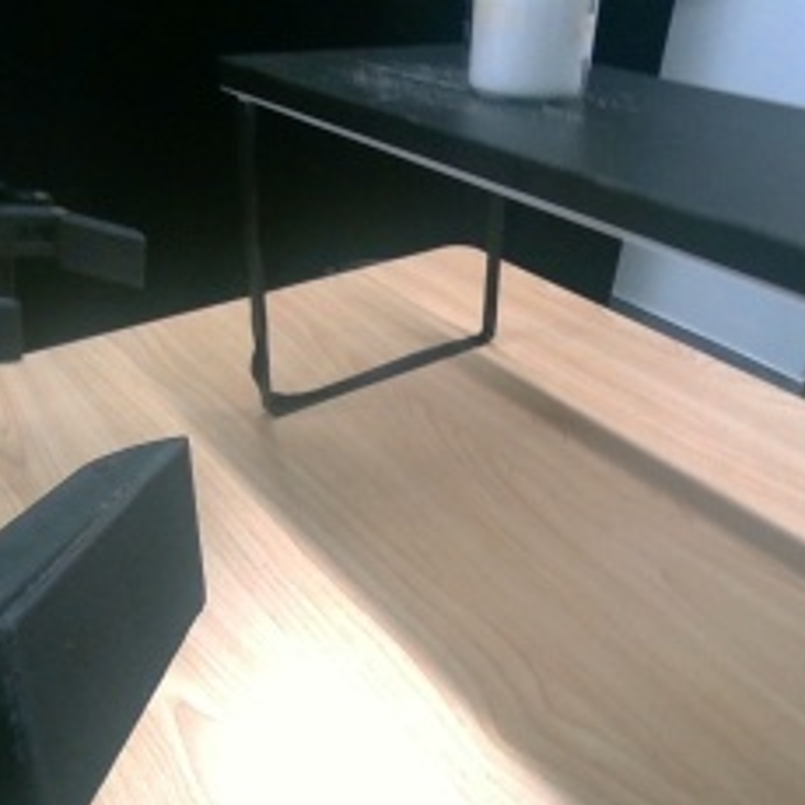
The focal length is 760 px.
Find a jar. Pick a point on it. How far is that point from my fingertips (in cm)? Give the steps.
Where the fingertips would meet: at (521, 463), depth ~ 11.2 cm
Jar: at (530, 47), depth ~ 41.9 cm
Forward = object depth - fingertip depth = 41.9 - 11.2 = 30.7 cm
Right of the fingertips ~ 2.9 cm
Down from the fingertips ~ -21.2 cm
Straight-line distance = sqrt(forward**2 + right**2 + down**2) = sqrt(30.7**2 + 2.9**2 + (-21.2)**2) = 37.4 cm
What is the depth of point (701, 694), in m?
0.398
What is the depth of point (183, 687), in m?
0.384
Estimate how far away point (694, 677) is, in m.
0.408
